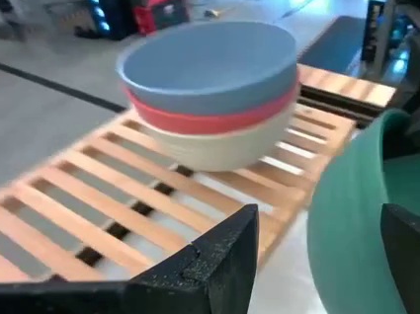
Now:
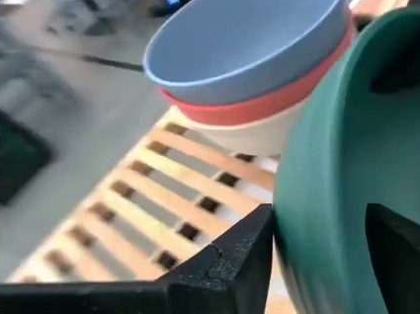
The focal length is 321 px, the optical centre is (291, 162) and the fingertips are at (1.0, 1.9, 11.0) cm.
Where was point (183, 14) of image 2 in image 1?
[164, 39]
